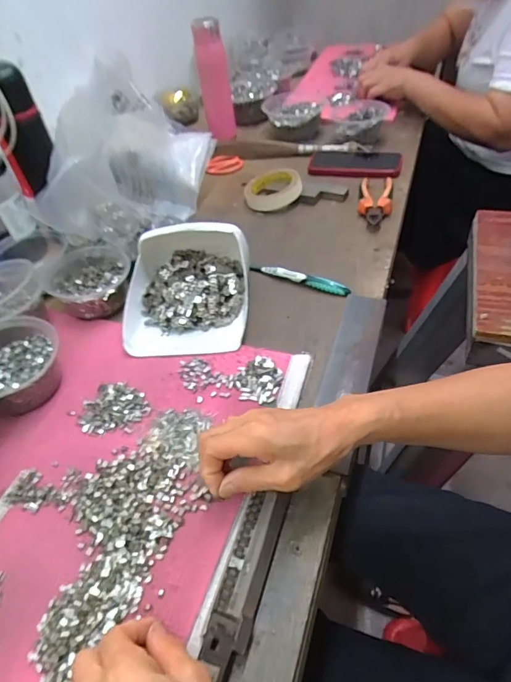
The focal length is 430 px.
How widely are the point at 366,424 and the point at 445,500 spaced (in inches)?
9.81

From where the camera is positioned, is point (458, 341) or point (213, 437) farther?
point (458, 341)

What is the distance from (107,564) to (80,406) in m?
0.18

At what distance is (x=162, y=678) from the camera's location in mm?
255

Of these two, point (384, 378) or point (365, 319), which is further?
point (384, 378)

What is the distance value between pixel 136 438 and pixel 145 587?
0.468 ft

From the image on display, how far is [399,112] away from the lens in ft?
3.23

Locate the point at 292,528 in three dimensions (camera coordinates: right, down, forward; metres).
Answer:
(0.033, 0.164, 0.380)

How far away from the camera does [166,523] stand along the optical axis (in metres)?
0.38

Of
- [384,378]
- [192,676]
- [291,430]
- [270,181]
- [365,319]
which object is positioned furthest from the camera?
[384,378]

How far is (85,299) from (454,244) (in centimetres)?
98.5

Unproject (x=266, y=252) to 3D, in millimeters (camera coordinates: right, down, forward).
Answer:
(17, -128, 630)

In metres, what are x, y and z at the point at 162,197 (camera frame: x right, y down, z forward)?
(-0.169, -0.259, 0.789)

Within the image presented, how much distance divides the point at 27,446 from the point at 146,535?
17.6 centimetres

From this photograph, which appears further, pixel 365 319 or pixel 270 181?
pixel 270 181

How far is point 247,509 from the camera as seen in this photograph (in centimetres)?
36.8

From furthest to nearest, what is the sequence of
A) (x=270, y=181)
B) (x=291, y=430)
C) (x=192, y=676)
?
(x=270, y=181), (x=291, y=430), (x=192, y=676)

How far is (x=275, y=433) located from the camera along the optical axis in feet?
1.09

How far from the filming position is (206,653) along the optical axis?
0.986 ft

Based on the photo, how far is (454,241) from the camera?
1155 millimetres

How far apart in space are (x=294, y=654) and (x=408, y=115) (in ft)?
3.34

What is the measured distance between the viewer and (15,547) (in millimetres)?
380

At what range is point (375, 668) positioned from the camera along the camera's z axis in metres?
0.47
